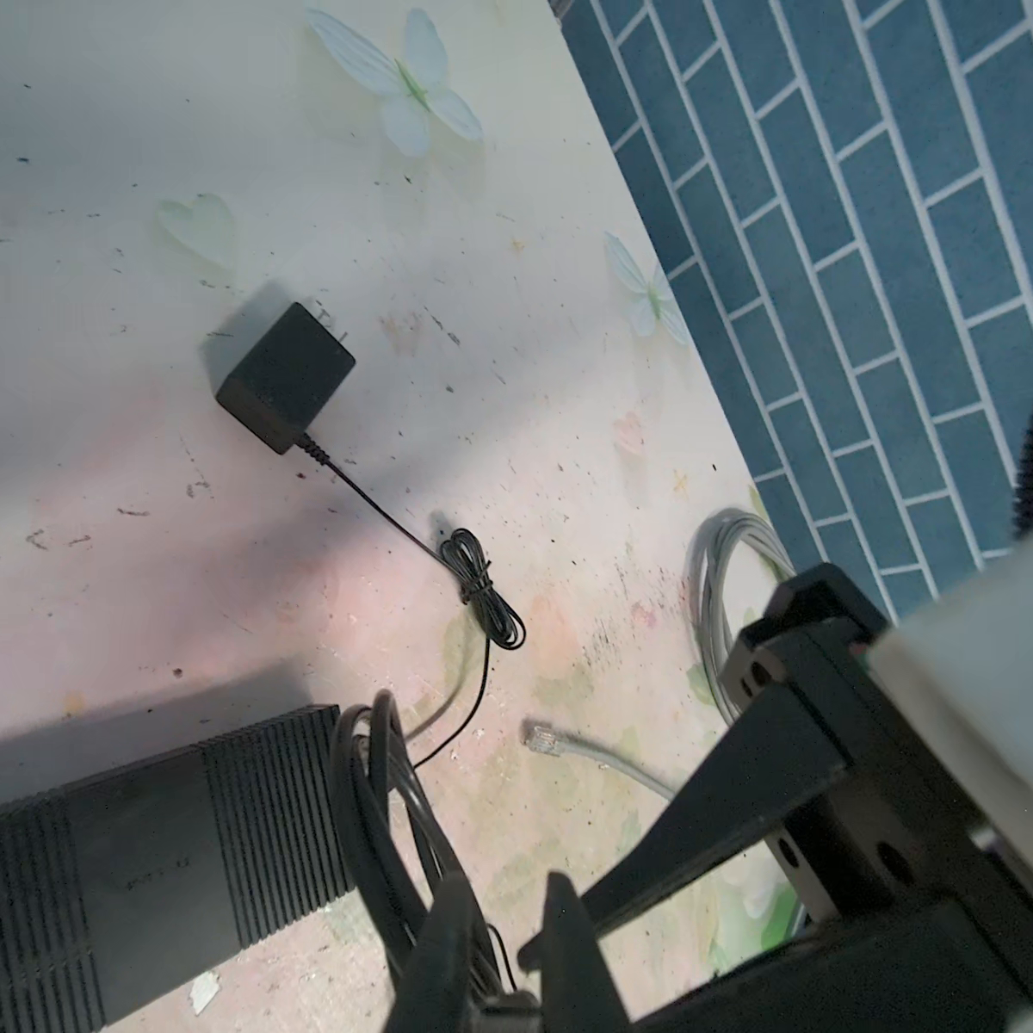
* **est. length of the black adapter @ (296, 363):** 5.3 cm
